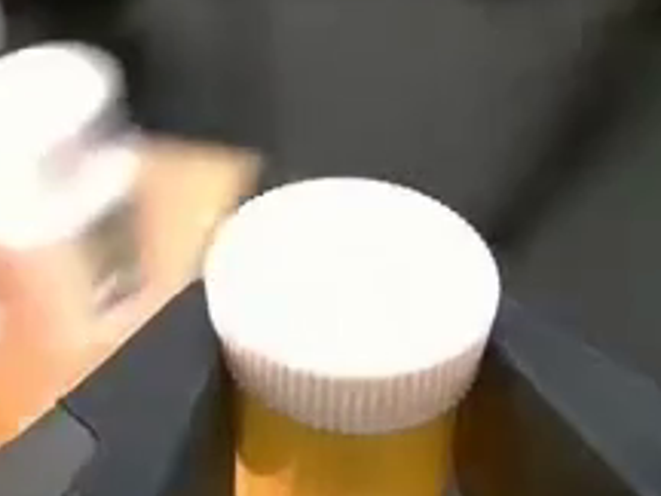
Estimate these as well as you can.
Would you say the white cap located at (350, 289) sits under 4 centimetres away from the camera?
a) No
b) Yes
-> a
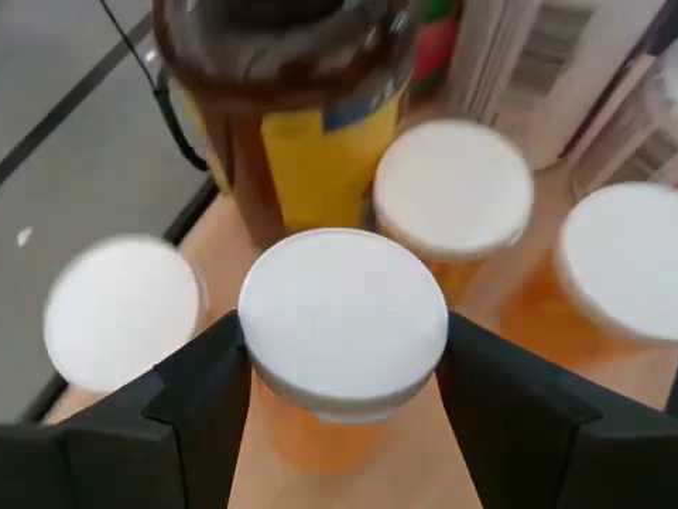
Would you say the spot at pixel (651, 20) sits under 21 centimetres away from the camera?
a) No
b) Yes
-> b
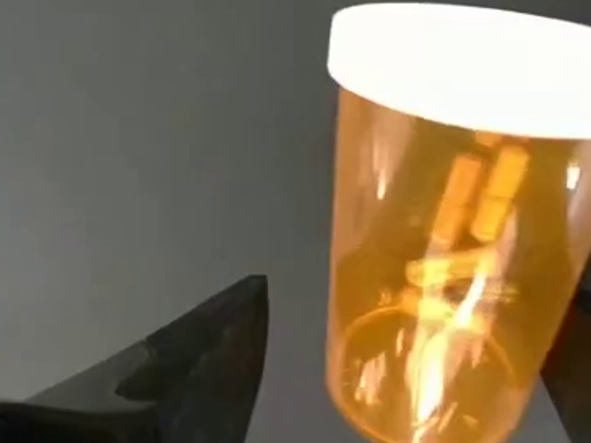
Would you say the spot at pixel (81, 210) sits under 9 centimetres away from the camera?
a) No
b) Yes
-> a
